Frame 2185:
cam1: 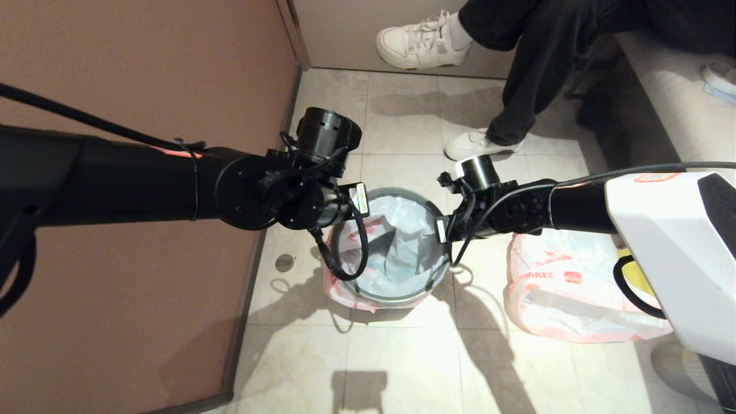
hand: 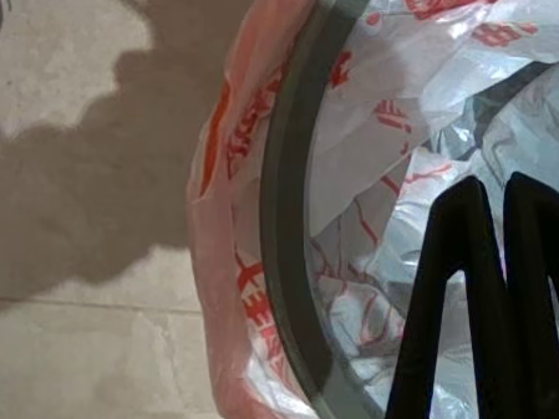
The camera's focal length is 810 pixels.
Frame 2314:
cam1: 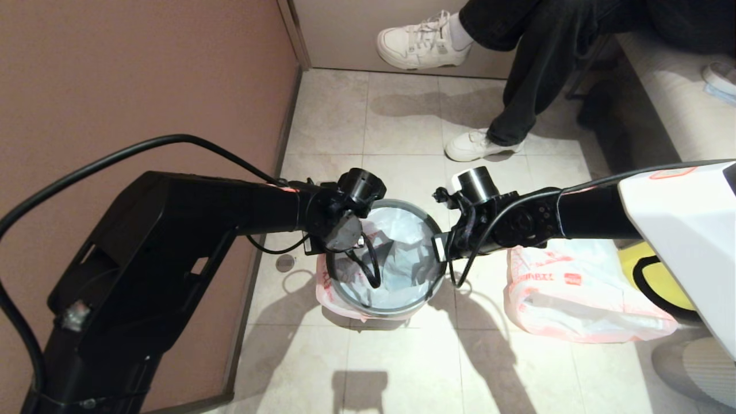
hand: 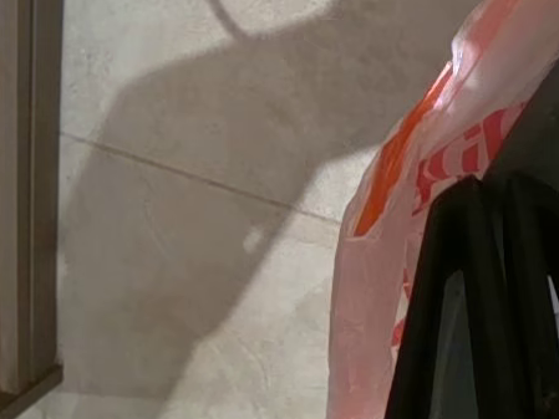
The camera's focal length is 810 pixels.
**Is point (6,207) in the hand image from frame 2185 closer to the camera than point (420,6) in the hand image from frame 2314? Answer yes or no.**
No.

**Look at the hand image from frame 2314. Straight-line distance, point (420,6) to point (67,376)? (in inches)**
Approx. 14.8 inches.

